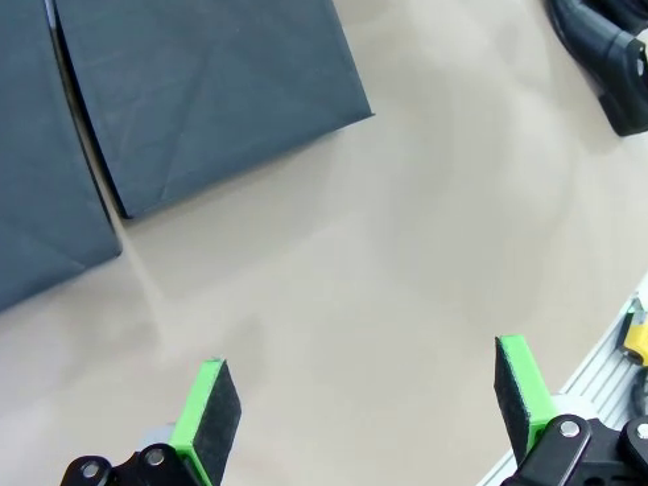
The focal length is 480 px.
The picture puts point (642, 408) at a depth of 712 mm.
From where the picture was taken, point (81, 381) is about 334 mm away.
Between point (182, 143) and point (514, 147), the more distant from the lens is point (514, 147).
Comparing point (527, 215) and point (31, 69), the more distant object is point (527, 215).
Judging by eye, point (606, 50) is 552 mm from the camera.
